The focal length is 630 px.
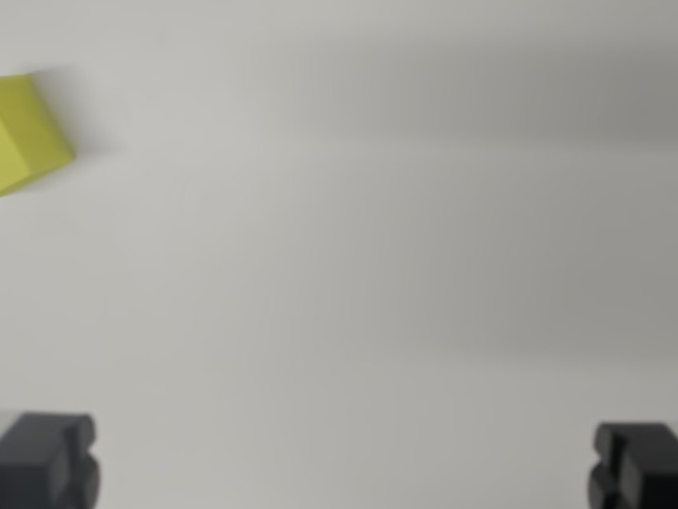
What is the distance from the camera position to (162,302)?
393 mm

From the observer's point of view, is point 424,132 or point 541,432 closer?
point 424,132

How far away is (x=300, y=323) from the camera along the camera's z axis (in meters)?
0.393

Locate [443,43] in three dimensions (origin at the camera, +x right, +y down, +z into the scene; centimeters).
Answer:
(5.7, -11.6, 34.9)

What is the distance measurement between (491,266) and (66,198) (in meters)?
0.256

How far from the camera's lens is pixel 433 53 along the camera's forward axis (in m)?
0.350

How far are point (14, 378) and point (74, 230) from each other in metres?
0.110

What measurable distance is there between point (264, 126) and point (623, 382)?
271mm

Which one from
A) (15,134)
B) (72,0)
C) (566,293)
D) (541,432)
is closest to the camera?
(15,134)

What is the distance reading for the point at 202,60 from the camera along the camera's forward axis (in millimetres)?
356

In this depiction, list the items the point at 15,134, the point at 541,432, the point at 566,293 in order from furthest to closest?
1. the point at 541,432
2. the point at 566,293
3. the point at 15,134

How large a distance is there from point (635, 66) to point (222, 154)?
235mm

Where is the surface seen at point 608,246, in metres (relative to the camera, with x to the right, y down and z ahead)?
(0.160, -0.005, 0.373)

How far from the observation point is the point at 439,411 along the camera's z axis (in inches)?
15.97

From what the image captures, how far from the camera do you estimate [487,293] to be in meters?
0.384

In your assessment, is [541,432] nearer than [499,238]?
No

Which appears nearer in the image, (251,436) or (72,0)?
(72,0)

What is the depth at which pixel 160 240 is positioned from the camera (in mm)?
383

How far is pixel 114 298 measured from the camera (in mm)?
394

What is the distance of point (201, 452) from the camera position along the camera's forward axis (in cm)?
42.0

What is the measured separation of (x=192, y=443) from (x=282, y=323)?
10.5cm

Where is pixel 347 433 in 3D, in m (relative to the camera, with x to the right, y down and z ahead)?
(0.005, 0.117, 0.412)

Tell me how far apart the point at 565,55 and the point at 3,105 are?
0.975 feet
